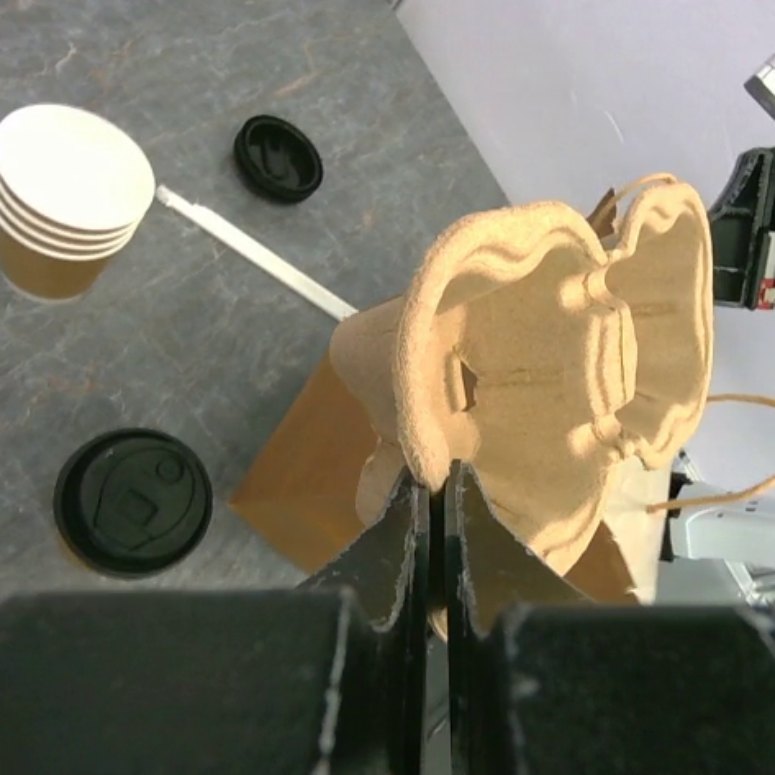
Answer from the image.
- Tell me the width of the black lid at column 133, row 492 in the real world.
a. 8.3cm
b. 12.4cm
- a. 8.3cm
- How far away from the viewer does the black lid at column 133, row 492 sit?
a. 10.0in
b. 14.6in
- b. 14.6in
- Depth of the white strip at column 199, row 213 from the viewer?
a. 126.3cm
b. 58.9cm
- b. 58.9cm
